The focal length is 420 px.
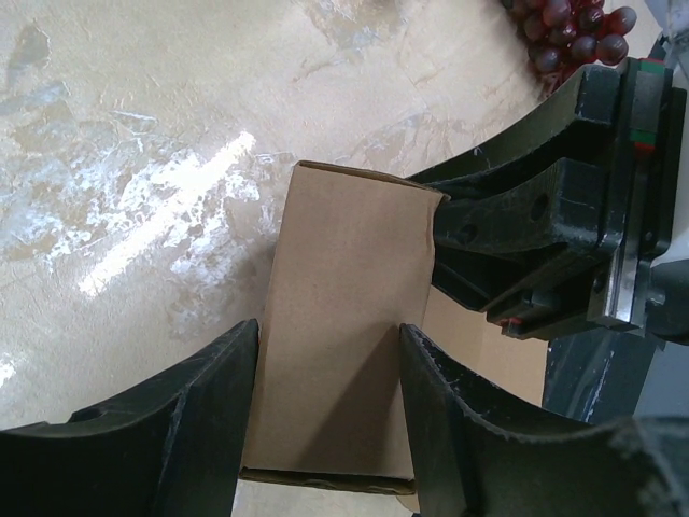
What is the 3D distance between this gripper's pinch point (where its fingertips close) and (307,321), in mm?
10

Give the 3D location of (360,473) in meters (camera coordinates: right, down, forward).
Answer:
(0.003, 0.071, 0.140)

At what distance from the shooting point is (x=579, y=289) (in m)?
0.132

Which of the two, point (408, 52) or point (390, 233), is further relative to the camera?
point (408, 52)

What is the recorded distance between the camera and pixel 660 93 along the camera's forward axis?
0.114 m

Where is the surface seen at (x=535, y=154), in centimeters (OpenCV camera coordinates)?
(5.8, -3.4, 13.2)

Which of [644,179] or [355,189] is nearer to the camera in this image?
[644,179]

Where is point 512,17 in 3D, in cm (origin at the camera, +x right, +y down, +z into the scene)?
(14.4, -21.8, 37.1)

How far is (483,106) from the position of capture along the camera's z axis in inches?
13.40

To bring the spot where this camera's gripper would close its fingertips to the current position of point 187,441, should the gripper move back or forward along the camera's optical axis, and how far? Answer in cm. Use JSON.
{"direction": "back", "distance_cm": 6.8}

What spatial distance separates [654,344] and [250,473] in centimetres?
40.4

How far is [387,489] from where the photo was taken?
5.63 inches

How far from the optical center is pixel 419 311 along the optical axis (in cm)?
15.4

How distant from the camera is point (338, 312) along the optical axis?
0.479 feet

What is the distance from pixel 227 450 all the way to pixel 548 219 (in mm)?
101

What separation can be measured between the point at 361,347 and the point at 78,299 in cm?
14.4

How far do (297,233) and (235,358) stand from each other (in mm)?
51

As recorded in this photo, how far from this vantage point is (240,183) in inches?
9.51

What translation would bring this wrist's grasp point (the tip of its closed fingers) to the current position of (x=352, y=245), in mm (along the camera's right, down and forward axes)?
(9, -30, 3)

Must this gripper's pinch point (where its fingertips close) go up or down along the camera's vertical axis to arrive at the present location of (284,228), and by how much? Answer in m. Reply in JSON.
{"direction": "up", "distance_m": 0.036}

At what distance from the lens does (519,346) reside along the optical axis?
308 mm

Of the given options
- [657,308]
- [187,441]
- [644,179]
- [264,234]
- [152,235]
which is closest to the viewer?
[187,441]

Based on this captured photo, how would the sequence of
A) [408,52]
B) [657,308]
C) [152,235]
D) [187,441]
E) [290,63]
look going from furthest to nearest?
[408,52] → [290,63] → [152,235] → [657,308] → [187,441]

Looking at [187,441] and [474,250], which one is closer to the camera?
[187,441]

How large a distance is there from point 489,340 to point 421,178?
0.174 meters

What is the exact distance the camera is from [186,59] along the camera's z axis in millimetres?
236

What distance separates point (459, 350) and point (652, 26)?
478mm
